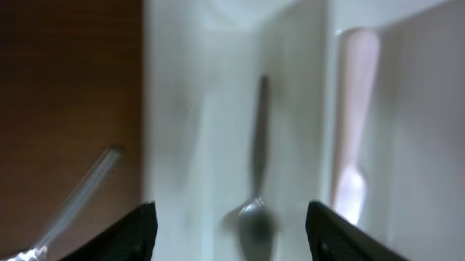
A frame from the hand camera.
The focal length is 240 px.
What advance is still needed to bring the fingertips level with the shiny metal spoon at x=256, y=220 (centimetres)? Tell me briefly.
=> Looks like 5.8 centimetres.
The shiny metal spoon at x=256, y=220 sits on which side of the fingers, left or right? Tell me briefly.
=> Right, as far as I can tell.
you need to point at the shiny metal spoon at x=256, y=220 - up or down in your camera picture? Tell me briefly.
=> Down, in the image.
